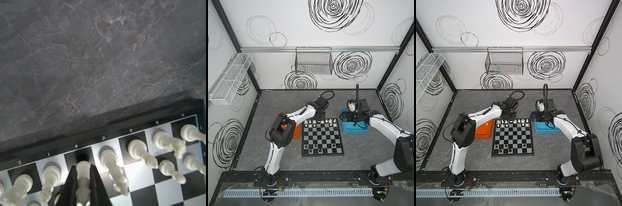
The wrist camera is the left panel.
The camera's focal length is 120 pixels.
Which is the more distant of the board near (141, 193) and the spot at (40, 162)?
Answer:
the board near (141, 193)
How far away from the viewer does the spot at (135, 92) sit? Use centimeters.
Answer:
15 cm
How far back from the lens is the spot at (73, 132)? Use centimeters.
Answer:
14 cm
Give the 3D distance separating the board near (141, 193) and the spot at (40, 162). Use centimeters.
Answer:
12 cm
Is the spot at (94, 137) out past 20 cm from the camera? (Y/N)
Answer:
N
